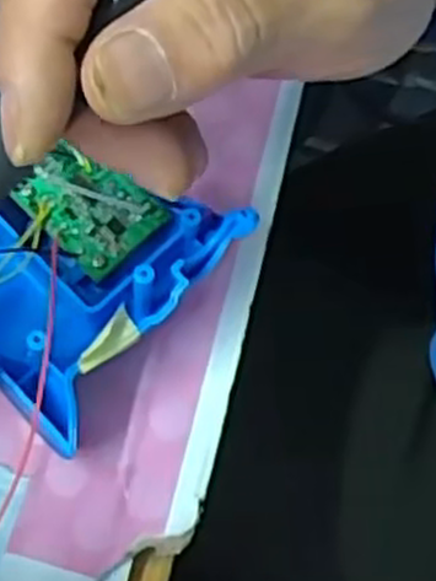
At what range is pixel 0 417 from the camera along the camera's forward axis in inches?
10.70

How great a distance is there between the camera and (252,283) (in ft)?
0.95

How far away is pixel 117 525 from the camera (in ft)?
0.87

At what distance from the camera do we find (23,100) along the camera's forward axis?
17.4 centimetres

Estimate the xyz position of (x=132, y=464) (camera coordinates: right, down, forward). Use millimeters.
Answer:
(-24, 48, 270)

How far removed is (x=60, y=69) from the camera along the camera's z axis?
175 millimetres

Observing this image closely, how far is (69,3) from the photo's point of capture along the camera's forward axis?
17.1 centimetres

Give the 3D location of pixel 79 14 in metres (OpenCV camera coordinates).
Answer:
(-0.027, -0.053, 0.174)

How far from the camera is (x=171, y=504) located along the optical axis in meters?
0.27

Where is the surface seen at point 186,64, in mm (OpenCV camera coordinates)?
(-6, -44, 177)

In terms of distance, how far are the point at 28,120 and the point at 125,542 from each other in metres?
0.13

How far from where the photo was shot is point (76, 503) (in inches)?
10.47

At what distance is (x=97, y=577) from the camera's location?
26.0cm
